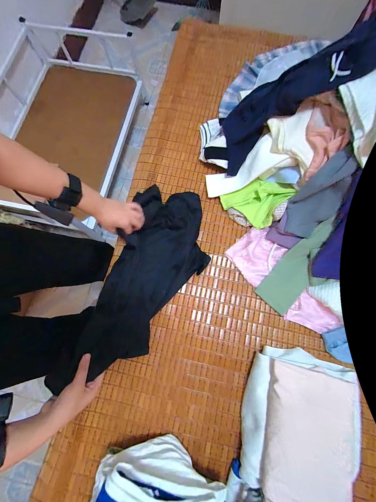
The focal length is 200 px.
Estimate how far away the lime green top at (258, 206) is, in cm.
59.2
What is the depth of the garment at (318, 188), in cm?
50.9
